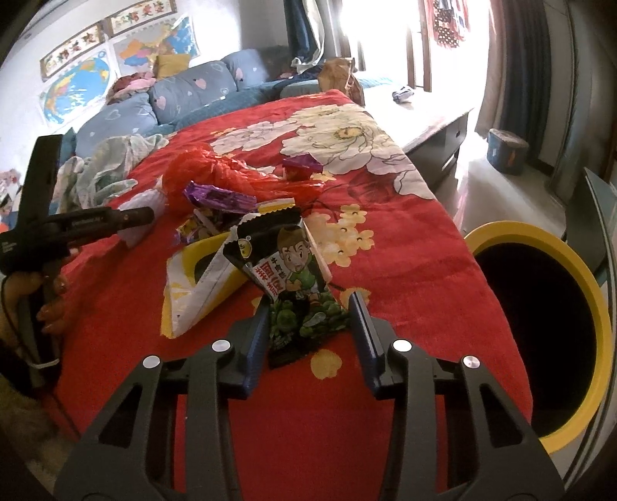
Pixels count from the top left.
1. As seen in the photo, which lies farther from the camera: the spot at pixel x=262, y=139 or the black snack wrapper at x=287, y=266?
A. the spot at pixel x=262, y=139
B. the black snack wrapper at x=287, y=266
A
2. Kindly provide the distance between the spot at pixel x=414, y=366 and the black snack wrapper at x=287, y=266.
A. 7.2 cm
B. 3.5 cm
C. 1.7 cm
A
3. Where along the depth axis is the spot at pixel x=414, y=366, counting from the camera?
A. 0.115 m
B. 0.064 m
B
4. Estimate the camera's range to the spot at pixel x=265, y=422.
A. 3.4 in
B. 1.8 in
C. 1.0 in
A
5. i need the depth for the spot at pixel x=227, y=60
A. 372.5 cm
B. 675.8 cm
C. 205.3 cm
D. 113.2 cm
C
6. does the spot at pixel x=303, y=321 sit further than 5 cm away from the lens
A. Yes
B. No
A
